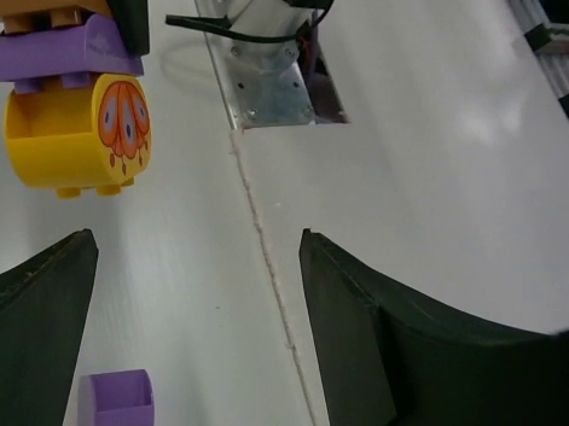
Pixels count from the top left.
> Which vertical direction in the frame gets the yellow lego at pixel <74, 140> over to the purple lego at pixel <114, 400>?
Down.
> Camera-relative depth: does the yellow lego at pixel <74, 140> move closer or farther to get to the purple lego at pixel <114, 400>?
Farther.
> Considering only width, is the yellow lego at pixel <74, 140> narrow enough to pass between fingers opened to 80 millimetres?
Yes.
